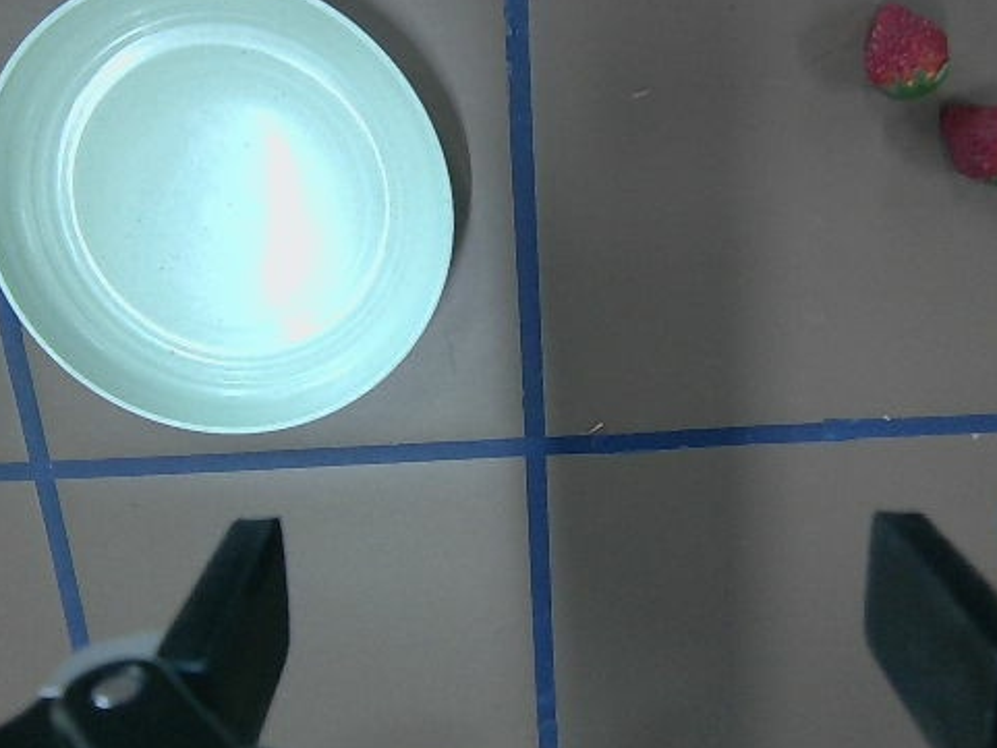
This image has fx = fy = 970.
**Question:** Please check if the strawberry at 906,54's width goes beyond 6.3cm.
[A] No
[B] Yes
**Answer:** [A]

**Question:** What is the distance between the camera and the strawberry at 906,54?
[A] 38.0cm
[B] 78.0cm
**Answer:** [A]

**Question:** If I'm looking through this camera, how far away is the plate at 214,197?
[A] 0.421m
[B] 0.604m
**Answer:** [A]

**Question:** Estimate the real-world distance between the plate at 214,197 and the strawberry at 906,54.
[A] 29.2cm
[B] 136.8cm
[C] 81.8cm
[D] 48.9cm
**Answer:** [A]

